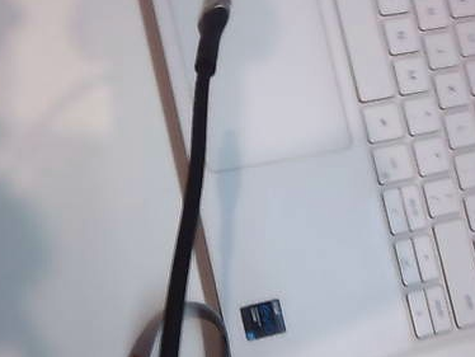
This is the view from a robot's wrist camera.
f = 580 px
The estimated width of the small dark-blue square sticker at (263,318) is 1.8 cm.
